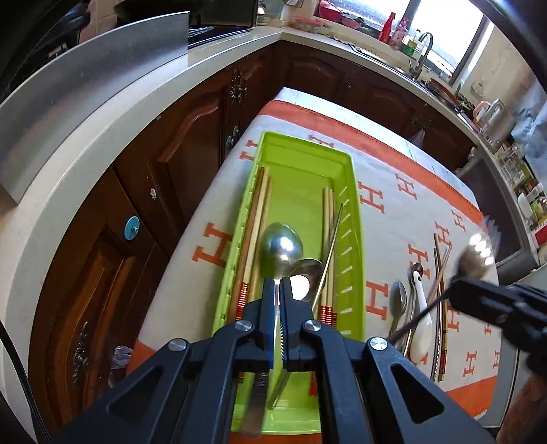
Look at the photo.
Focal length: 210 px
Prompt: what is distance of pixel 372,272 to the camera
Give it in cm. Round it.
Response: 23 cm

Prompt: the camera and pixel 368,248 more than 20 cm apart?
Response: yes

Prompt: What's the depth of pixel 95,192 in this frame in cm? Round it.
Response: 17 cm

Prompt: which is deeper pixel 210,114 or pixel 192,285
Response: pixel 210,114

Prompt: Estimate how far from the lens pixel 278,103 is. Give it in cm. Round it.
Response: 36 cm

